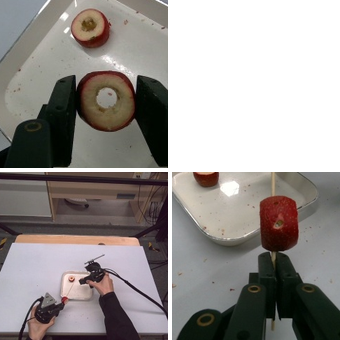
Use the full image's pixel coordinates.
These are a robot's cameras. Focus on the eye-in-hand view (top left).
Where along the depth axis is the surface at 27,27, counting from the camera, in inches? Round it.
7 inches.
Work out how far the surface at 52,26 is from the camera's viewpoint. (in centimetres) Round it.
19 centimetres.
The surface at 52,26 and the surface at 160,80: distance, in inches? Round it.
4 inches.
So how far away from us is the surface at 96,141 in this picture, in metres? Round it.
0.15 metres.
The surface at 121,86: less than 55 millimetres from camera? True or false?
False.
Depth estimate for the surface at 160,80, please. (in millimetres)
149 millimetres.
